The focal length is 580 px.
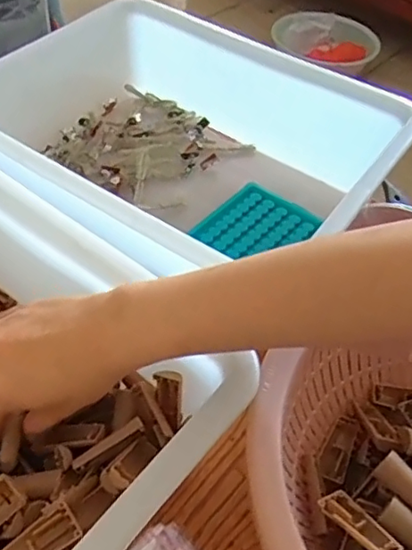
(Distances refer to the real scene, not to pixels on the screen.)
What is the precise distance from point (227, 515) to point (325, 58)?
4.912 feet

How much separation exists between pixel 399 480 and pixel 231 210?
29.4 cm

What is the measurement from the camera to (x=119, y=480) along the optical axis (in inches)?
13.12

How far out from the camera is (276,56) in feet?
1.909

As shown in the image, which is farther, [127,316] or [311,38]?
[311,38]

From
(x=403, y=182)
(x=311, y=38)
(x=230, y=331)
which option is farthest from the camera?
(x=311, y=38)

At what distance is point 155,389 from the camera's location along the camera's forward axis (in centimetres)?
38.1

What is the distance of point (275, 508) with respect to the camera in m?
0.303

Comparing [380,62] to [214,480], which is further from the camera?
[380,62]

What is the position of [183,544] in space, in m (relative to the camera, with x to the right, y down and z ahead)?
(-0.015, 0.177, 0.388)

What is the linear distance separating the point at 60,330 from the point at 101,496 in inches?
3.93

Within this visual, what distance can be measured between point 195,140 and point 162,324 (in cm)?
37.6

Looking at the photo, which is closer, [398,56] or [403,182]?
[403,182]

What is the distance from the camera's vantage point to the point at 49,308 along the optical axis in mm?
345

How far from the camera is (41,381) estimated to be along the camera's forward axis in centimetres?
33.2

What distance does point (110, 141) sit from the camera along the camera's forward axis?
2.033 feet

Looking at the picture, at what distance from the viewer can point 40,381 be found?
0.332 meters

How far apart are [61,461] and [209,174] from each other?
35.4cm

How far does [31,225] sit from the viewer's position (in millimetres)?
409

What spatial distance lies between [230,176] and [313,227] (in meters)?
0.121

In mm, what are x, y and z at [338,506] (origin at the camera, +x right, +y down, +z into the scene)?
(81, 141, 362)

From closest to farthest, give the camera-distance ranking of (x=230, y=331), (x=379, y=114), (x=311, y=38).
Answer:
(x=230, y=331), (x=379, y=114), (x=311, y=38)

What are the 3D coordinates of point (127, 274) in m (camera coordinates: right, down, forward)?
(-0.051, -0.001, 0.375)
